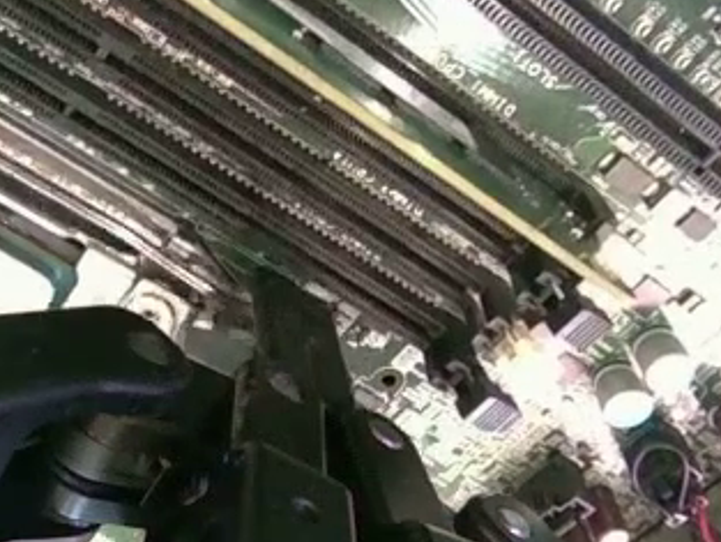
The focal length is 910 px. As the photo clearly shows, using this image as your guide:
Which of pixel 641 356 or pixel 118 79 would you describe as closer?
pixel 118 79

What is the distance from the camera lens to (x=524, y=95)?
14.5cm

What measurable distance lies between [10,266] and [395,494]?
76 mm

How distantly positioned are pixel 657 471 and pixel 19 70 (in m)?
0.130

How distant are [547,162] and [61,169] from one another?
0.248 feet

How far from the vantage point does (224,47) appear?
0.135m

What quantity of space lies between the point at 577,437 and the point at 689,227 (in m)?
0.046

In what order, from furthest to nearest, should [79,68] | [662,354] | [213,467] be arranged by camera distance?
[662,354] > [79,68] > [213,467]

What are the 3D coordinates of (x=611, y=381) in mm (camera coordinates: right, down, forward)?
(44, 20, 168)

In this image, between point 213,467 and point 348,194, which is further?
point 348,194

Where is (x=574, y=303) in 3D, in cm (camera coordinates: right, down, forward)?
(3.2, 0.5, 14.3)

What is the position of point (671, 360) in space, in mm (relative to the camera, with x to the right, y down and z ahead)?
(52, 15, 162)

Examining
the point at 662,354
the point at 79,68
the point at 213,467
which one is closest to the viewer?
the point at 213,467

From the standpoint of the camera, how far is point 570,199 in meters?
0.147

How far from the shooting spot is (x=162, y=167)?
0.144 meters

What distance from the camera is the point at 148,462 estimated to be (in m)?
0.106

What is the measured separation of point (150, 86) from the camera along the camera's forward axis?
0.449ft

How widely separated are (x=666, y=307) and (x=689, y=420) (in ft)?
0.085

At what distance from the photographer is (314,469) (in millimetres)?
105

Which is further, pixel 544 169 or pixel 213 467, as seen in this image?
pixel 544 169

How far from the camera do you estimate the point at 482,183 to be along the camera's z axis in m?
0.147

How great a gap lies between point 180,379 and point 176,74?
51 millimetres

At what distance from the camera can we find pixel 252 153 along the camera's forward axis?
143 millimetres
